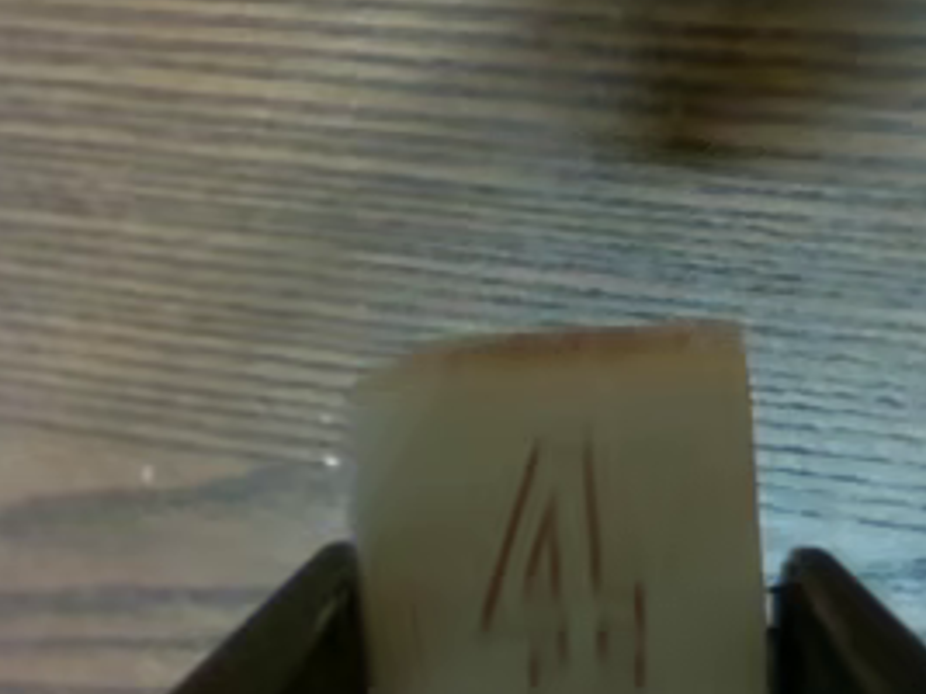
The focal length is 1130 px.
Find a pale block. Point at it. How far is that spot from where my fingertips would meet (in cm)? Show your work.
Where the fingertips would meet: at (567, 610), depth ≈ 9.5 cm
Pale block: at (553, 501), depth ≈ 8.7 cm
Forward = object depth − fingertip depth = 8.7 − 9.5 = -0.8 cm
Right of the fingertips ≈ -0.1 cm
Down from the fingertips ≈ -1.1 cm
Straight-line distance = √(forward² + right² + down²) = √((-0.8)² + (-0.1)² + (-1.1)²) = 1.4 cm
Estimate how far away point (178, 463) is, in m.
0.180
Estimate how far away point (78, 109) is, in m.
0.168
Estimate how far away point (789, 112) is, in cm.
14.6
